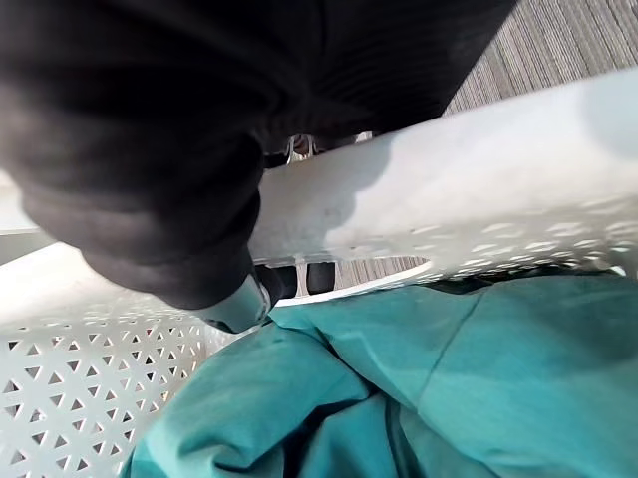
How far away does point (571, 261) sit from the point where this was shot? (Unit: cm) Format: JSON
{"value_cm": 14.1}

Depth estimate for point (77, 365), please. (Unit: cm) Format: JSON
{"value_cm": 19.0}

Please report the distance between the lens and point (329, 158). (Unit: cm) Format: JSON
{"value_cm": 7.1}

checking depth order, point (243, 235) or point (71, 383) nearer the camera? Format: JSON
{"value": "point (243, 235)"}

